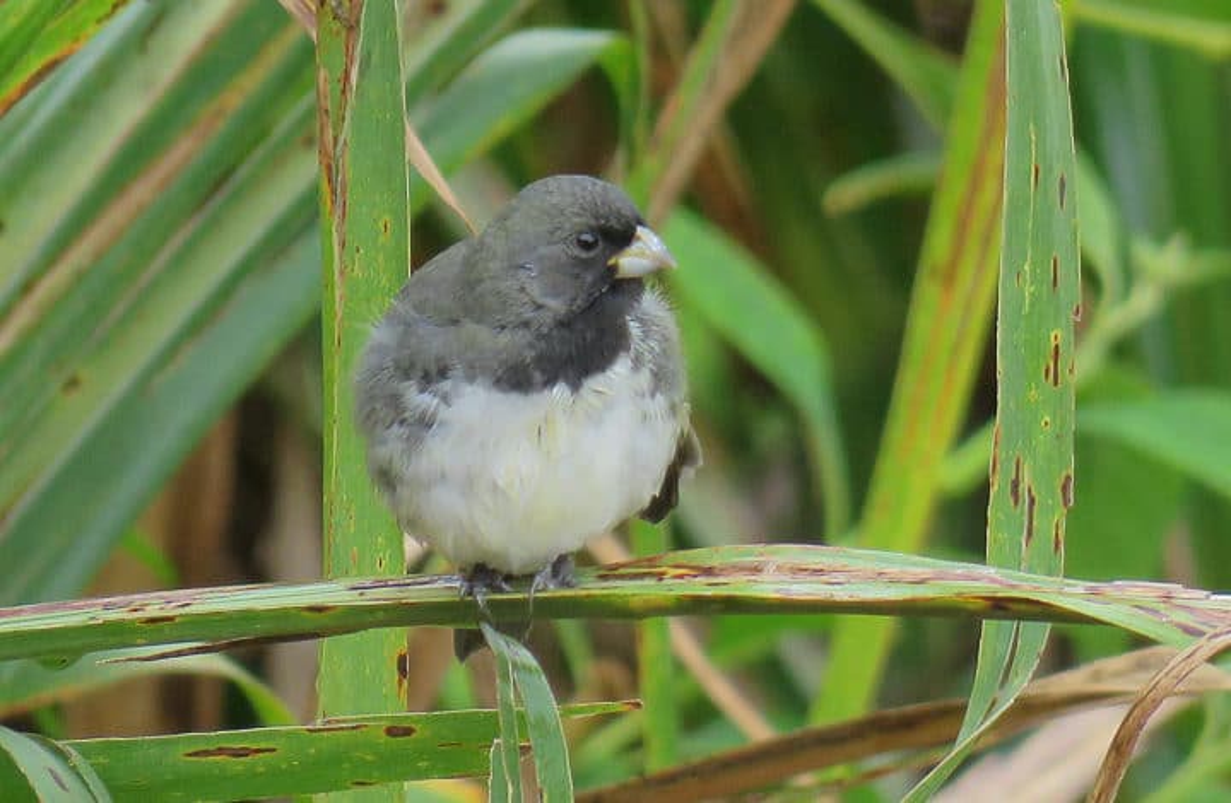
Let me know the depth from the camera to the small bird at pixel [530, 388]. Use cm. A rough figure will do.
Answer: 42cm
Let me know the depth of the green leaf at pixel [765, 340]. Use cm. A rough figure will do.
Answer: 54cm
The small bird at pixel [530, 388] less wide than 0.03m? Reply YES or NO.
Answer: NO
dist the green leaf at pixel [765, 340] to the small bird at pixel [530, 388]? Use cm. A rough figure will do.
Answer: 13cm
